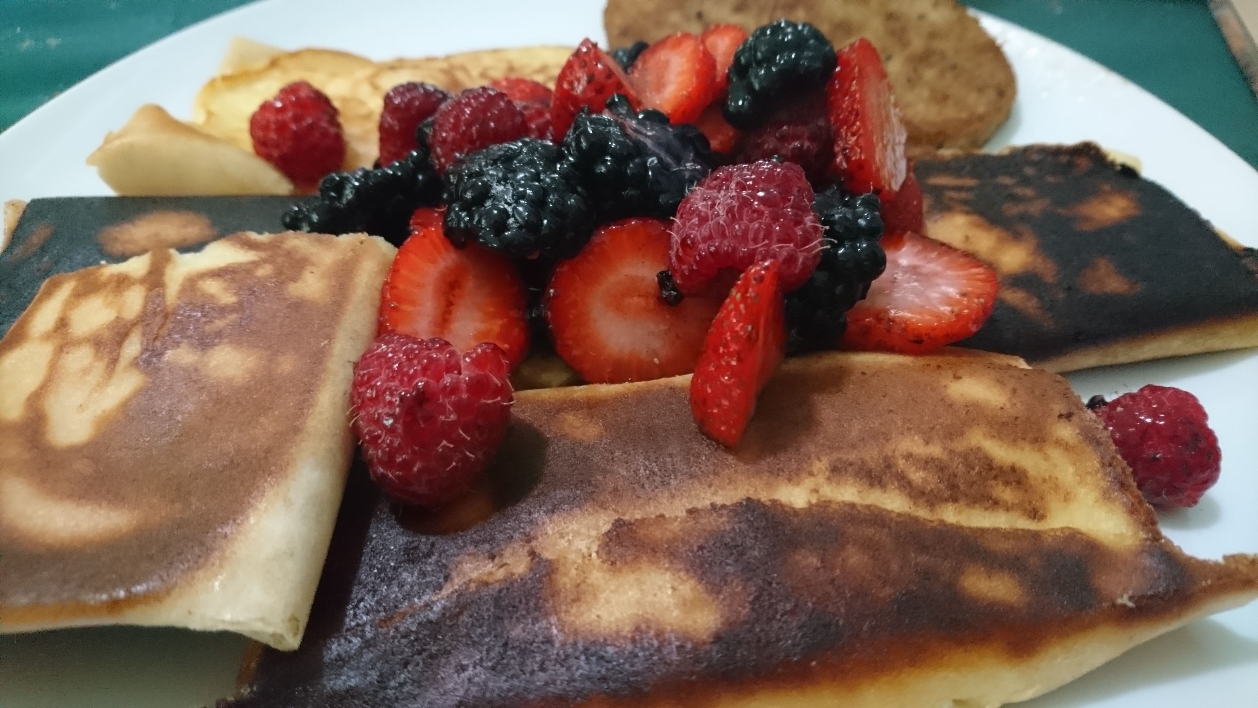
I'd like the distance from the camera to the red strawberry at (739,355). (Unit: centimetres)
About 12.2 centimetres
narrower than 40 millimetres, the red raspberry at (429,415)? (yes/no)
Yes
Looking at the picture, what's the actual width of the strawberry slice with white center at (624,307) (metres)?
About 0.022 metres
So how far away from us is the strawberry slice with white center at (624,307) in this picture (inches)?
About 5.5 inches
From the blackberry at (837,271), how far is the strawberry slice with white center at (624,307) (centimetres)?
About 3.0 centimetres
